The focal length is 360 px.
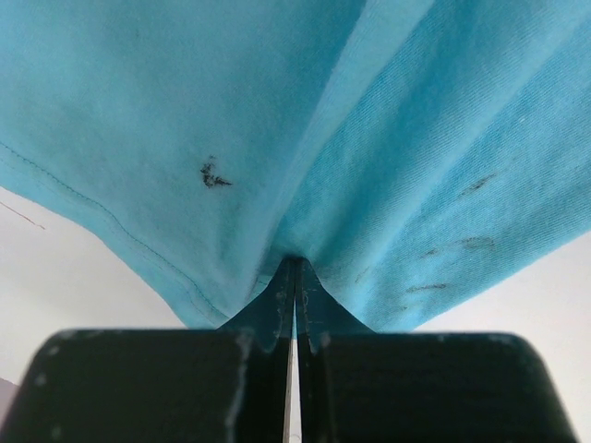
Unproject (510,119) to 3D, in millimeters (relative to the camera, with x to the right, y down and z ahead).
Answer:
(54, -27, 92)

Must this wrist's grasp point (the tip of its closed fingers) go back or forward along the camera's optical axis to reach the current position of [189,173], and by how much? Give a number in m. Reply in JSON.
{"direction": "back", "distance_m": 0.022}

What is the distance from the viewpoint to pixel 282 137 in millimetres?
109

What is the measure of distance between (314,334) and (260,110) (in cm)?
6.6

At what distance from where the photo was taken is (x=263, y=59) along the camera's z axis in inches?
3.82

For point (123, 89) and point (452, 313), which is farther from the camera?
point (452, 313)

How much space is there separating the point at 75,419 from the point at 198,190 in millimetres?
106

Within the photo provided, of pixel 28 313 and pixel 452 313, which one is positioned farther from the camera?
pixel 28 313

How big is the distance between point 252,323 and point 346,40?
72mm

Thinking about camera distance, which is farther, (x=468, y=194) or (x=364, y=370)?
(x=468, y=194)

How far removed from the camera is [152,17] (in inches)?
3.79

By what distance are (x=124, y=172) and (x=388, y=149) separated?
0.10 m

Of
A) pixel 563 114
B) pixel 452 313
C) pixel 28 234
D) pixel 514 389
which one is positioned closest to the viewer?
pixel 514 389

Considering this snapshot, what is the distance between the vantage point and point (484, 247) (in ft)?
0.38

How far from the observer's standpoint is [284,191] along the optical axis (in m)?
0.12

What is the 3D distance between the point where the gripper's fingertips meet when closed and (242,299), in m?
0.03

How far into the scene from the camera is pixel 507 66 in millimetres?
80

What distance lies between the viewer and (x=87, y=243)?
17.4 cm

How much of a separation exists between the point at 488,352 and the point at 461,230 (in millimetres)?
91

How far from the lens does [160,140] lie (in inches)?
4.77

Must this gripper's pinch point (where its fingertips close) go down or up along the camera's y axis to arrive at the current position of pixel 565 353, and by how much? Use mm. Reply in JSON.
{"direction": "down", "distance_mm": 35}

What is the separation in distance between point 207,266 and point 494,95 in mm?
117

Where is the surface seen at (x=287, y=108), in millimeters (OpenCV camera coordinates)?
(-3, -33, 104)

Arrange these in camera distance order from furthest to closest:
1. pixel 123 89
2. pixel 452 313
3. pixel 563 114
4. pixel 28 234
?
pixel 28 234, pixel 452 313, pixel 123 89, pixel 563 114

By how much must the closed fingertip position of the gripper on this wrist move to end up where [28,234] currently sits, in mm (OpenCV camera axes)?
(-135, -12, 31)

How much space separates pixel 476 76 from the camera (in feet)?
0.27

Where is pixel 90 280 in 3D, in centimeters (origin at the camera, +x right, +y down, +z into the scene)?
(-11.2, 3.0, 19.3)
